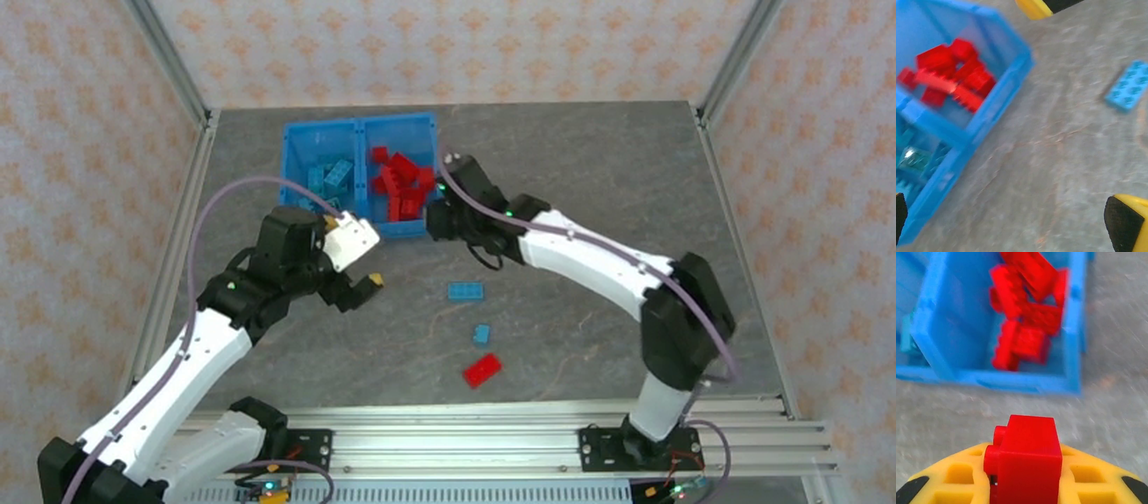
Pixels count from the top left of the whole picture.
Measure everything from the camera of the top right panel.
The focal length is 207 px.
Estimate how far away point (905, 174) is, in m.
0.33
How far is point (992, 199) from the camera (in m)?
0.28
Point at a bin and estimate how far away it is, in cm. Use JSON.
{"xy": [969, 136], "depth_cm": 26.0}
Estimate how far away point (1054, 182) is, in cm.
26.4
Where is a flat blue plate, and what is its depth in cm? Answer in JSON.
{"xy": [1131, 85], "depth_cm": 25.3}
